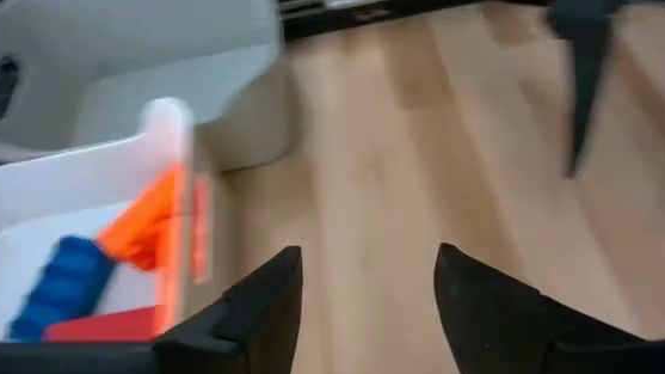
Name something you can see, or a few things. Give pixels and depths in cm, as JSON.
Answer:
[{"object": "orange block", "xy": [142, 224], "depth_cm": 22.2}]

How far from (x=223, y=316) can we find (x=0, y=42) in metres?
0.335

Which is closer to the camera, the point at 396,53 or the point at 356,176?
the point at 356,176

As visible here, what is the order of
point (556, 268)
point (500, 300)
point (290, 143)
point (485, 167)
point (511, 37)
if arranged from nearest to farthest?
point (500, 300) < point (556, 268) < point (485, 167) < point (290, 143) < point (511, 37)

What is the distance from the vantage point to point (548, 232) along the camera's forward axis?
0.732 feet

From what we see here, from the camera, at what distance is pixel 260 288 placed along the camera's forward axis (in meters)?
0.077

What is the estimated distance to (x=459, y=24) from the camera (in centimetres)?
31.9

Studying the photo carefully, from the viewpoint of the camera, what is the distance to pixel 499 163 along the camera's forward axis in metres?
0.250

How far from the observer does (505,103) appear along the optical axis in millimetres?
273

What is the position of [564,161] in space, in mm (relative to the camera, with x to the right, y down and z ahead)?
(147, -16, 245)

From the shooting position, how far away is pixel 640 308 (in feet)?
0.644

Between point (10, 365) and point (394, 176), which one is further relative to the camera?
point (394, 176)

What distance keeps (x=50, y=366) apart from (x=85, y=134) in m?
0.331

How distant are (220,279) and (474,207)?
0.155 meters

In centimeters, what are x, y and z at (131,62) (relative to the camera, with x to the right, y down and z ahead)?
(-16.9, -10.5, 32.6)

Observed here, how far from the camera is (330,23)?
1.081 ft

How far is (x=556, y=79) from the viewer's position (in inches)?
10.95

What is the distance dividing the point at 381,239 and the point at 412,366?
0.238 ft
